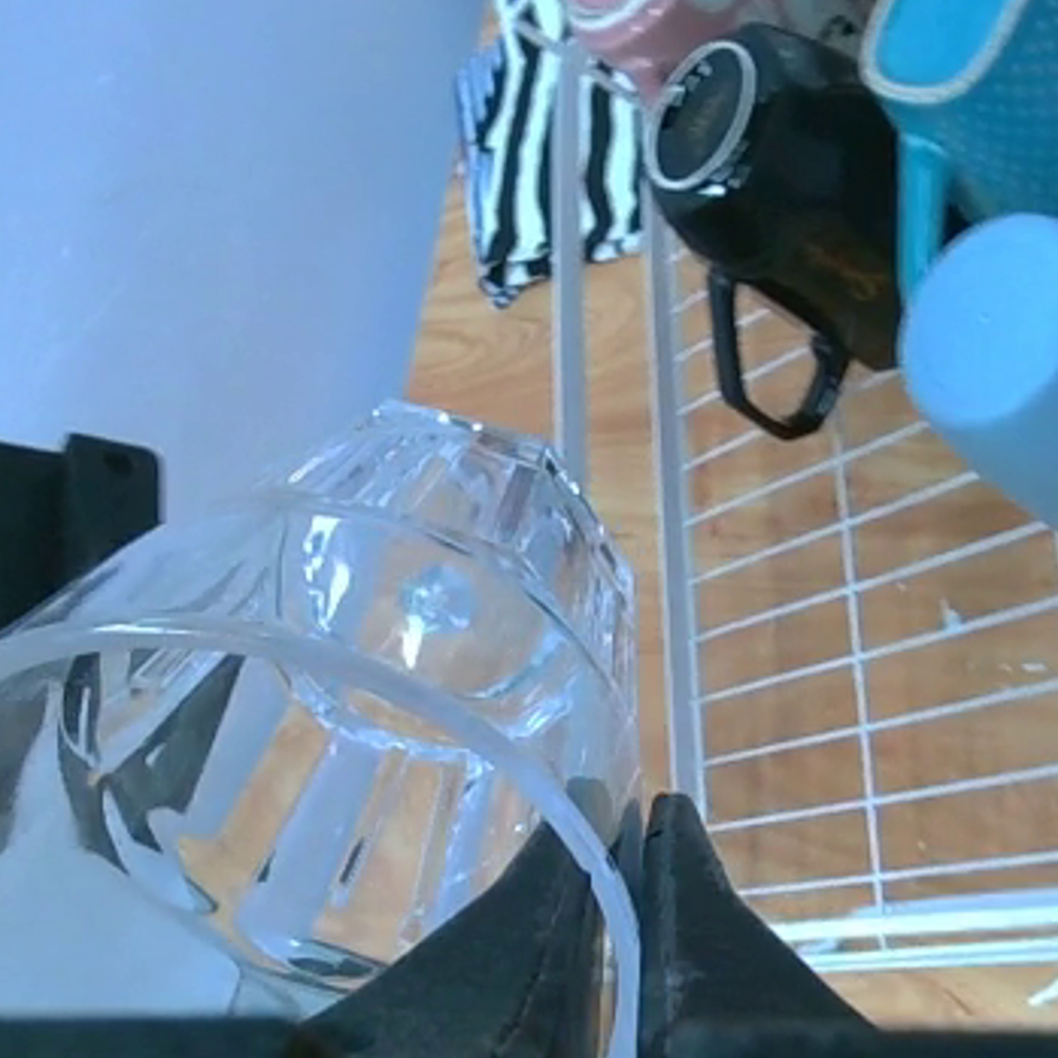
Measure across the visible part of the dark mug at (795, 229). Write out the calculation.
Real span ≈ 12.0 cm
Endpoints: (730, 38), (844, 371)
Span in pixels = √((844 − 730)² + (371 − 38)²) = 352 px
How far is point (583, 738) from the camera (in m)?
0.128
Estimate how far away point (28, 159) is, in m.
0.694
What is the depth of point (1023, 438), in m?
0.274
